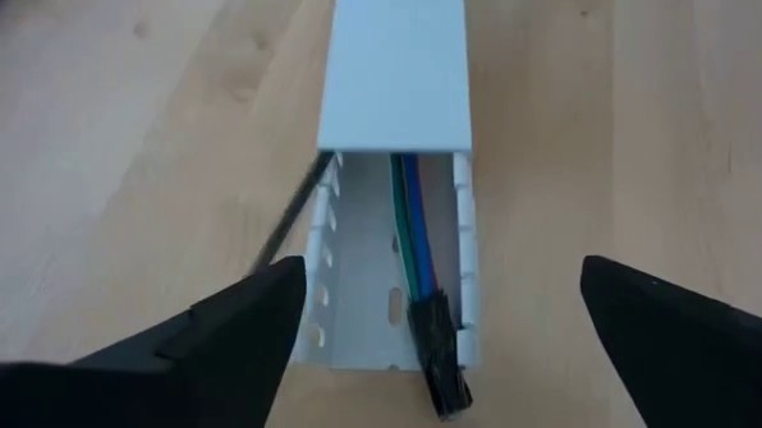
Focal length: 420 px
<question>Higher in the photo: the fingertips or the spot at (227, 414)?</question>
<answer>The fingertips</answer>
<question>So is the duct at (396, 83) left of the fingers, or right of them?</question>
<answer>Left</answer>
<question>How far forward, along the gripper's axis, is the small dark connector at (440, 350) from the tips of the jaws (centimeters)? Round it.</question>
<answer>2cm</answer>
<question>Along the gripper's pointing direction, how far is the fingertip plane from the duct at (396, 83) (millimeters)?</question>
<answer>54mm</answer>
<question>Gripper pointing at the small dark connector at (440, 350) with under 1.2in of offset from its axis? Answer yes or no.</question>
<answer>No</answer>
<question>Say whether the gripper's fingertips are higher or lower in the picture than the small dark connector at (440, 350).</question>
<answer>Higher</answer>
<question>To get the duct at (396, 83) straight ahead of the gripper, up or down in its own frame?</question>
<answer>Up</answer>
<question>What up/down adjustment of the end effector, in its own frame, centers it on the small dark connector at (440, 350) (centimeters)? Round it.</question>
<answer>Down: 4cm</answer>
